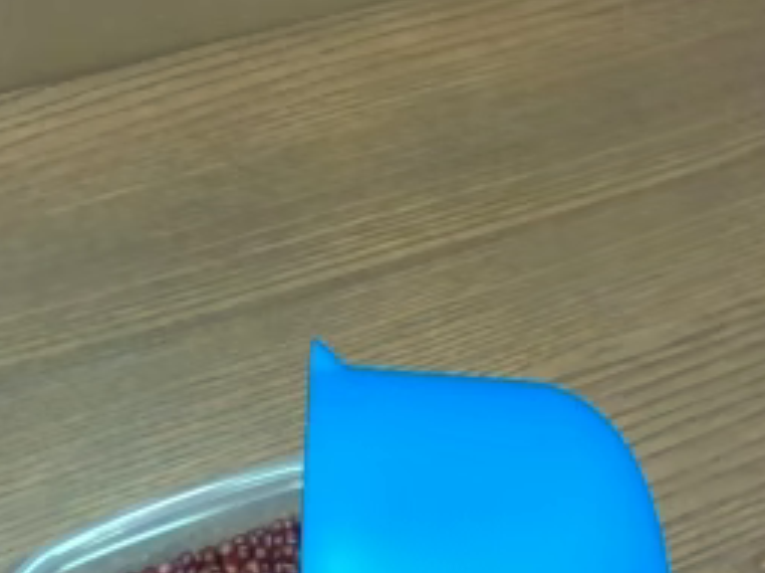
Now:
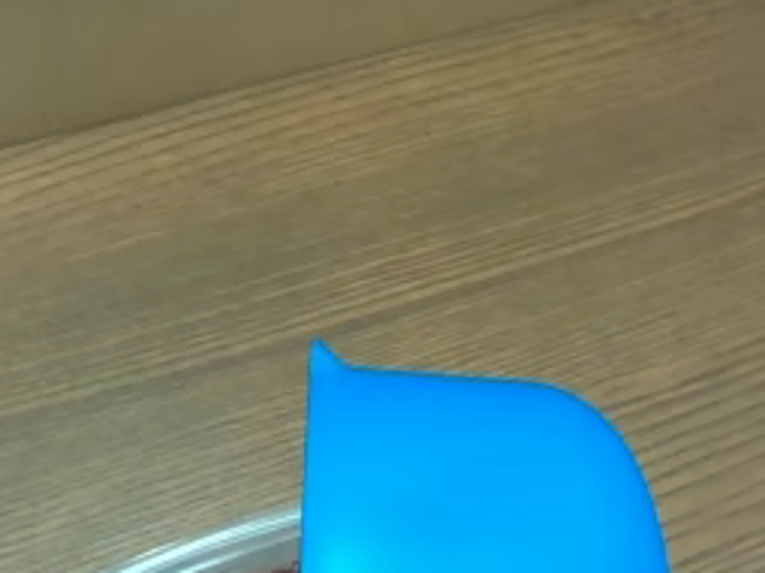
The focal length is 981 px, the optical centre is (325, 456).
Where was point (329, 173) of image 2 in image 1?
[315, 128]
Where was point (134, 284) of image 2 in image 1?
[115, 239]
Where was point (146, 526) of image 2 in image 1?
[126, 483]
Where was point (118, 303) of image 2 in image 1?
[99, 257]
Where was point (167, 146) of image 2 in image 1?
[149, 97]
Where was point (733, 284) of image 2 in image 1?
[721, 247]
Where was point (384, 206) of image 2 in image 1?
[370, 162]
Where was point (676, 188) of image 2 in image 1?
[666, 148]
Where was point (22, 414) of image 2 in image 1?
[0, 369]
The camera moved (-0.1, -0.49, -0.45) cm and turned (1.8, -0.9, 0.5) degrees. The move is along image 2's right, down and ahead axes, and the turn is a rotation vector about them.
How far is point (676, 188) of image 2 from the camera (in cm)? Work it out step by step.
Same point in image 1: (666, 148)
Lens distortion: small
Corrected for the turn = (666, 148) rotated by (-1.8, 0.9, -0.5) degrees = (678, 177)
Parallax in y = 177 - 188 = -11 px
Pixels from centre = 177 - 456 = -279 px
Depth = (focal length × move down - pixels from centre × move ahead) / parallax = (981 × (-0.49) - (-279) × (-0.45)) / (-11) = (-480.69 - 125.55) / (-11) = -606.24 / (-11) = 55.1 cm
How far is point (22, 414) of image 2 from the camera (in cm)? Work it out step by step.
Same point in image 1: (0, 369)
Lens distortion: small
Corrected for the turn = (0, 369) rotated by (-1.8, 0.9, -0.5) degrees = (17, 403)
Parallax in y = 403 - 414 = -11 px
Pixels from centre = 403 - 456 = -53 px
Depth = (focal length × move down - pixels from centre × move ahead) / parallax = (981 × (-0.49) - (-53) × (-0.45)) / (-11) = (-480.69 - 23.85) / (-11) = -504.54 / (-11) = 45.9 cm
